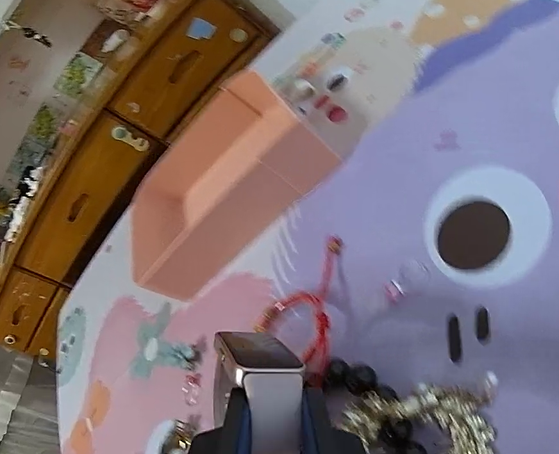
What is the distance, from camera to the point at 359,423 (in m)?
0.150

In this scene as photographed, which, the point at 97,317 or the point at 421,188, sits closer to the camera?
the point at 421,188

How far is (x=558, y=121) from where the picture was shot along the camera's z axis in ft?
0.549

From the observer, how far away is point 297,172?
25.6 centimetres

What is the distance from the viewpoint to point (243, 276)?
27.7 centimetres

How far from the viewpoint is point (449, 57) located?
0.240 meters

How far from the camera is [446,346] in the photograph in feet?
0.525

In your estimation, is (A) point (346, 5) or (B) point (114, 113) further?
(B) point (114, 113)

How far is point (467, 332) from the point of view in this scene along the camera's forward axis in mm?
157

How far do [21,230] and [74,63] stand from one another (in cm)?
63.1

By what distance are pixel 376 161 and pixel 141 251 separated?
8.07 inches

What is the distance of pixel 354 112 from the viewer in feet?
0.911

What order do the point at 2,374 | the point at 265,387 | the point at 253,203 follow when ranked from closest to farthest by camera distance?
the point at 265,387
the point at 253,203
the point at 2,374

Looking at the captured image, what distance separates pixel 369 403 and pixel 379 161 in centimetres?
14.8

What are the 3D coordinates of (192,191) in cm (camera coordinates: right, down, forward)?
(-8.6, -3.7, 38.6)

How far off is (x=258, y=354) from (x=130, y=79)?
78.4 centimetres

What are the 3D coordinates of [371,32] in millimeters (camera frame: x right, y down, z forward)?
(81, -178, 315)

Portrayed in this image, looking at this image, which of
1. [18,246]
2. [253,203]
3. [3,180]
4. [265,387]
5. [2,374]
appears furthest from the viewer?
[3,180]

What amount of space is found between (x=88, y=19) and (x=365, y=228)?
1258 mm

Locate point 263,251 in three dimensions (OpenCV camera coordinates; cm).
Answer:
(-1.1, 1.7, 27.4)

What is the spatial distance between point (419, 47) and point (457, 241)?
168mm

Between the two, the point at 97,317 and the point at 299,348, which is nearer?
the point at 299,348

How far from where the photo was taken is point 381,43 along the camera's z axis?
296mm
